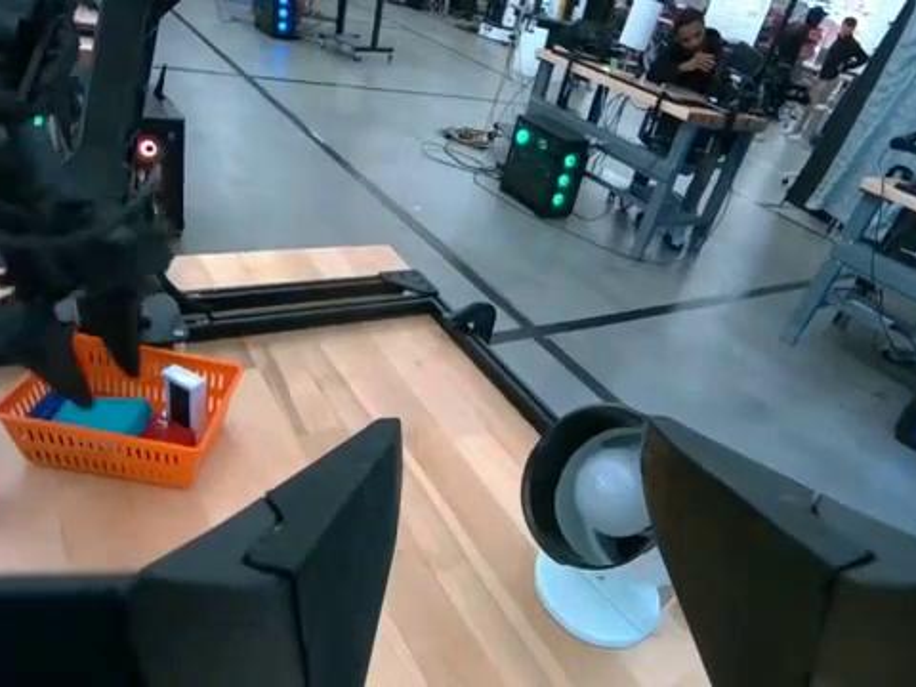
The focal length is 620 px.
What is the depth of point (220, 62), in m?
4.832
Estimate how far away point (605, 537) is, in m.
0.419
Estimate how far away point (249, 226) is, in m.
2.731
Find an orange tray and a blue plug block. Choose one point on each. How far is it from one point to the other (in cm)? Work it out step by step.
Orange tray: pixel (67, 447), depth ≈ 46.3 cm
Blue plug block: pixel (119, 416), depth ≈ 49.1 cm
Offset in the image plane ≈ 3.1 cm
Depth offset = 49.1 - 46.3 = 2.8 cm
Total distance = √(offset in the image plane² + depth offset²) = √(3.1² + 2.8²) = 4.2 cm
